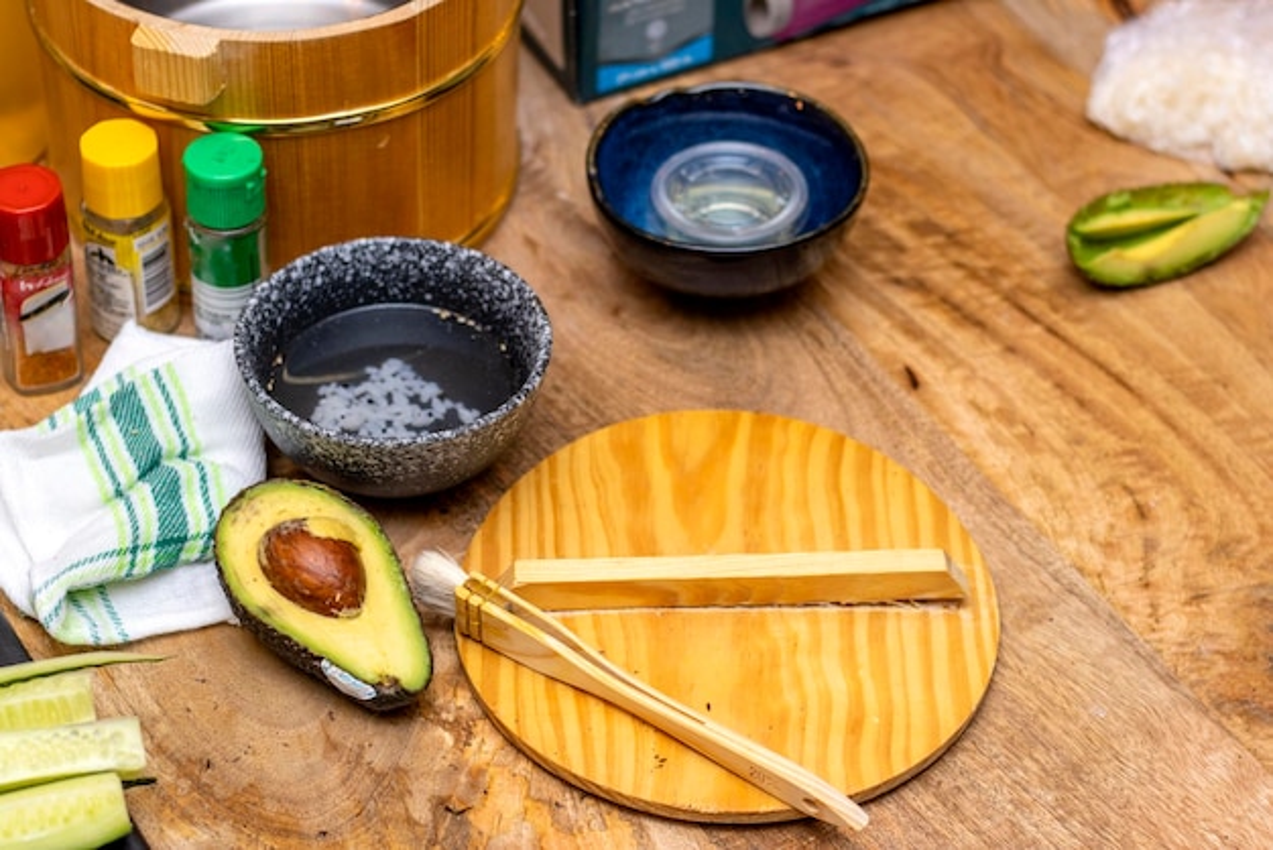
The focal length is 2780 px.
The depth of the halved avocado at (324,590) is 105.0 cm.
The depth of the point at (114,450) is 112.9 cm.
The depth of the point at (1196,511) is 116.0 cm.
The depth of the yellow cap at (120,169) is 113.0 cm.
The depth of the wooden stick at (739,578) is 108.8 cm.
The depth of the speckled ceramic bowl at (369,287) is 117.0 cm.
